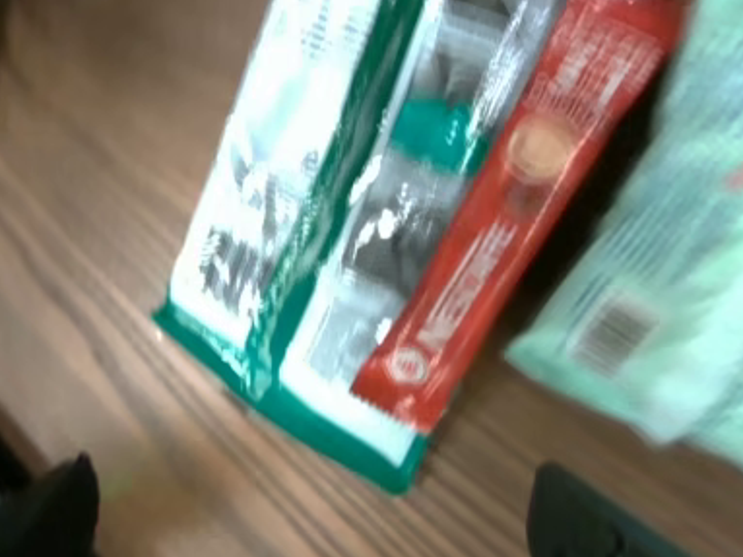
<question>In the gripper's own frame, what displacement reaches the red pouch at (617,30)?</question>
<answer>Right by 8.5 centimeters; up by 5.7 centimeters; forward by 11.5 centimeters</answer>
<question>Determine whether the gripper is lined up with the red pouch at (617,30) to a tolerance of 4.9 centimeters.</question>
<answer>Nope</answer>
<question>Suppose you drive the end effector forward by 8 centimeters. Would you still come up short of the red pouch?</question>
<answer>Yep</answer>
